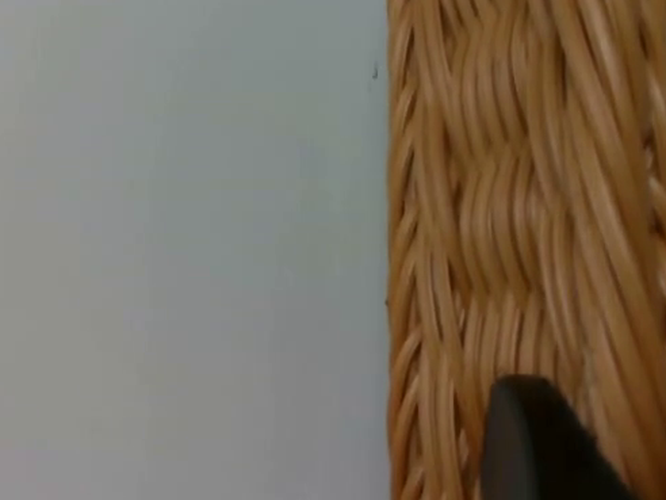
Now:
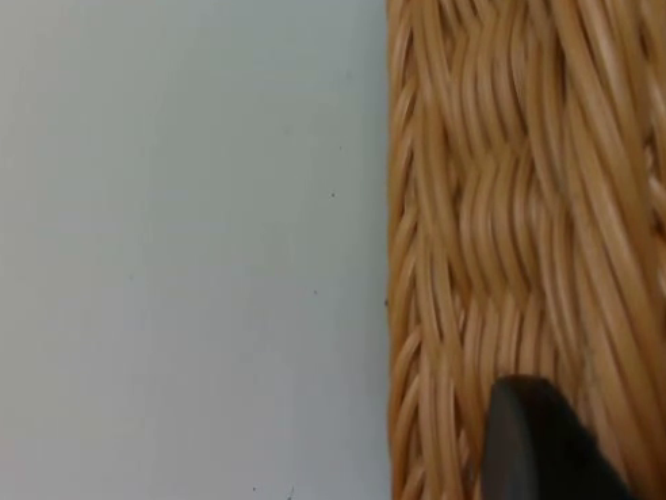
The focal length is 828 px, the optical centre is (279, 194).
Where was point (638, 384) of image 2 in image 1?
on the gripper
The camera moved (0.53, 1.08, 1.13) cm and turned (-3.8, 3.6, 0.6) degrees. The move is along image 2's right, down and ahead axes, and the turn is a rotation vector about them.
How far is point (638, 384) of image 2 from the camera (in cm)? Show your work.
In image 1: it moves with the camera, so can't triangulate
Depth by eye ≈ 10.4 cm
